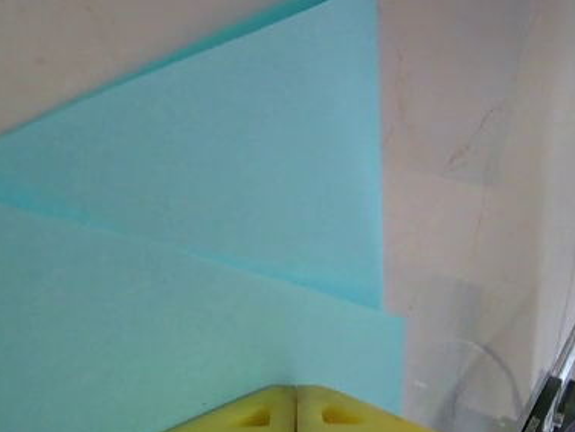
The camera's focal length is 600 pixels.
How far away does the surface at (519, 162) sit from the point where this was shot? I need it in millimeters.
213 mm.
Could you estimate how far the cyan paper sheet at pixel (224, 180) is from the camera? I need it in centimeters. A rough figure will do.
8 cm.
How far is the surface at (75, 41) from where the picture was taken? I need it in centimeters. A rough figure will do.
5 cm.
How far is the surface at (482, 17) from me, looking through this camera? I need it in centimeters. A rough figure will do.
14 cm.
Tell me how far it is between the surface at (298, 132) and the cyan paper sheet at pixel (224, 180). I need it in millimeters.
17 mm.
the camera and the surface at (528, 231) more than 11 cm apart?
Yes.
